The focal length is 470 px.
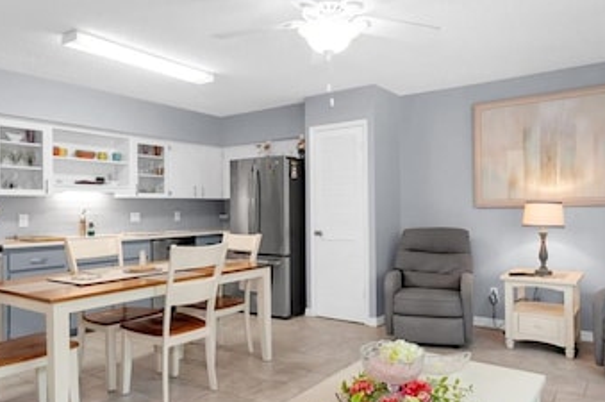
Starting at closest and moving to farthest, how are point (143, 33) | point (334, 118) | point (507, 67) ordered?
point (143, 33) → point (507, 67) → point (334, 118)

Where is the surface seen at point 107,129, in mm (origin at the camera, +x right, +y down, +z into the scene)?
(-2028, -748, 5054)

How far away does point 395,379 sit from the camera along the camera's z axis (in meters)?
1.58

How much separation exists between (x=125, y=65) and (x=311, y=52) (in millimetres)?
1602

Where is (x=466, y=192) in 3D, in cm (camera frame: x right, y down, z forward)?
(166, -9, 470)

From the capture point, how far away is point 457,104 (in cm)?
478

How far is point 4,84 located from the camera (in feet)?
14.0

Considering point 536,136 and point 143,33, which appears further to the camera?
point 536,136

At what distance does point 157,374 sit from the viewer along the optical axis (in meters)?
3.41

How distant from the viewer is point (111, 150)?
534 cm

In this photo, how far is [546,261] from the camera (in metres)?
4.20

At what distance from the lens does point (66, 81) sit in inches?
183

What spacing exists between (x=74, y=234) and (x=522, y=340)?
14.7ft

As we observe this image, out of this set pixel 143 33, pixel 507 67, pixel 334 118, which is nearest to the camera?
pixel 143 33

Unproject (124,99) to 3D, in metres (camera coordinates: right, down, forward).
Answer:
(-1.91, -1.10, 5.19)

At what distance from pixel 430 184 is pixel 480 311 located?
4.50ft

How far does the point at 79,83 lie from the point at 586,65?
4.70 m

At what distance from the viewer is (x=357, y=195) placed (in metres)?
4.81

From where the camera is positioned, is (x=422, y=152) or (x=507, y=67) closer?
(x=507, y=67)

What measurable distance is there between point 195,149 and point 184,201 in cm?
71

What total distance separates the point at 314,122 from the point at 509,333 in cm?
283

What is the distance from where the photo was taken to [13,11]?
304 cm

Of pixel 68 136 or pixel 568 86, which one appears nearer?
pixel 568 86
